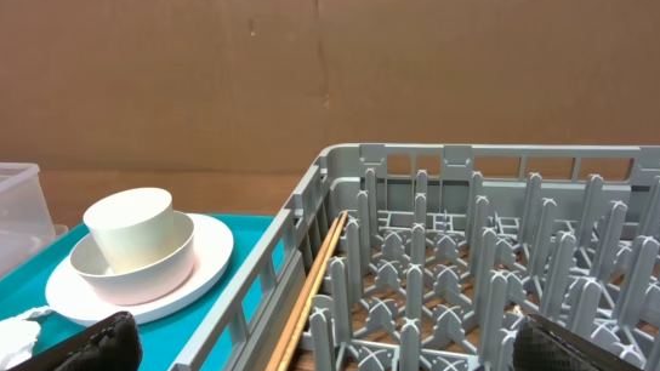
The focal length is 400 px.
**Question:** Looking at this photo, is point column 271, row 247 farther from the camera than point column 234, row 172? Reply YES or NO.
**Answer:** NO

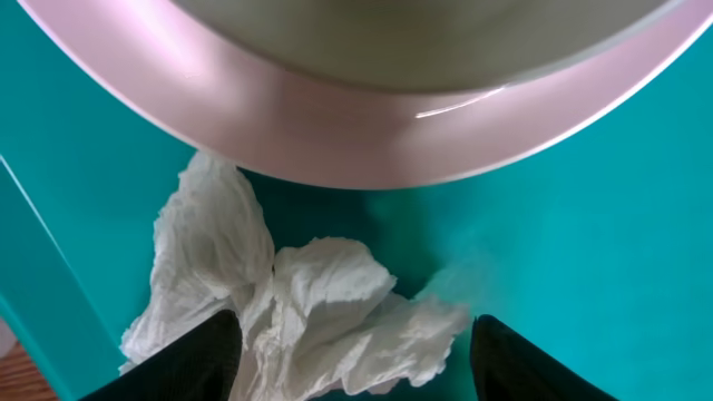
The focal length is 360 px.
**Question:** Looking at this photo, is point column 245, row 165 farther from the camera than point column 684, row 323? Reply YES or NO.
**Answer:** NO

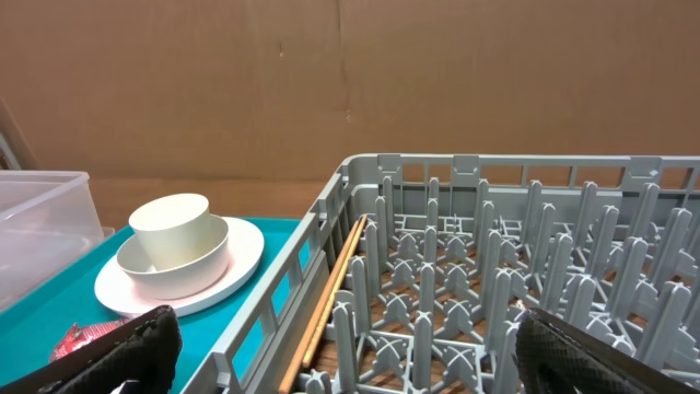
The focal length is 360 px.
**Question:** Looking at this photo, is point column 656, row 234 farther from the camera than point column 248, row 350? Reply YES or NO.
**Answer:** YES

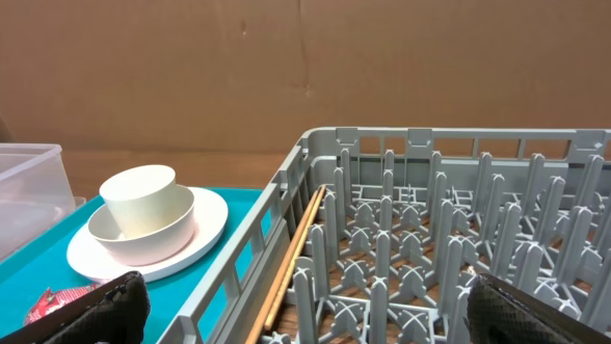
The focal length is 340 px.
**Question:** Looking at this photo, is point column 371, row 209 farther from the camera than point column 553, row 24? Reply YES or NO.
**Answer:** NO

